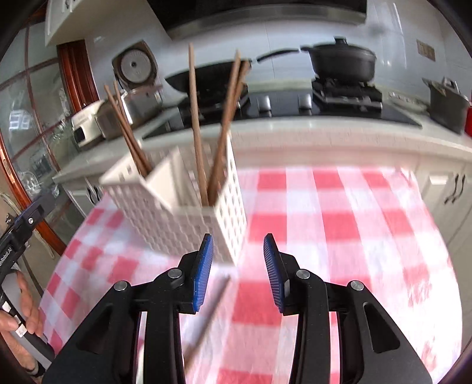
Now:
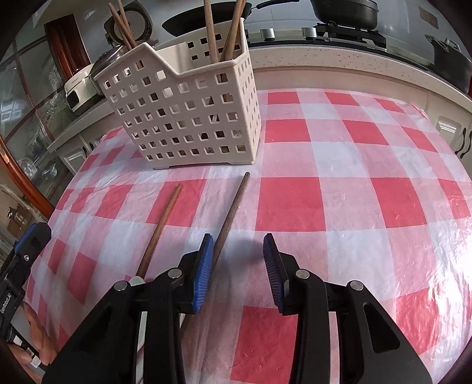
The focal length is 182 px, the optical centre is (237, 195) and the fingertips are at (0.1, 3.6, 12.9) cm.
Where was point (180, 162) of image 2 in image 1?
[177, 254]
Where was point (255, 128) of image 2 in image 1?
[238, 238]
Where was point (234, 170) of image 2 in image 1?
[220, 270]
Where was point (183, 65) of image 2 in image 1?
[178, 185]
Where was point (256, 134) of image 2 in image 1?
[239, 242]
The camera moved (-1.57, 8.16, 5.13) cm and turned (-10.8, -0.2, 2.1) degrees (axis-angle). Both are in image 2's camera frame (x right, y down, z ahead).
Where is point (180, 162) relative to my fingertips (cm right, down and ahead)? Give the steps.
Same point in image 1: (177, 254)
Lens distortion: too large to triangulate
Depth by eye ~ 20.7 cm
Right of the camera ~ -6.7 cm
Down from the camera ~ -3.9 cm
From the fingertips = (right, down, depth) - fingertips = (-6.7, -3.9, 20.7) - (0.1, 3.6, 12.9) = (-6.8, -7.5, 7.8) cm
Would closing now pinch that exact spot? no
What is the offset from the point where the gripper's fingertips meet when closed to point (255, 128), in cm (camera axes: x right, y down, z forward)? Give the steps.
Same point in image 1: (238, 238)
Lens distortion: small
Without the rotation = (238, 238) rotated by (10.8, 0.2, -2.1) degrees = (240, 203)
Disparity in y = 203 - 128 = 75 px
Pixels from centre = 203 - 195 = 8 px
Depth = (focal length * move down - pixels from centre * move ahead) / disparity = (182 * 8.16 - 8 * 5.13) / 75 = (1485.12 - 41.04) / 75 = 1444.08 / 75 = 19.3 cm
Right of the camera ~ 2.0 cm
Down from the camera ~ -7.5 cm
From the fingertips = (right, down, depth) - fingertips = (2.0, -7.5, 19.3) - (0.1, 3.6, 12.9) = (1.9, -11.1, 6.4) cm
Would closing now pinch that exact spot? no
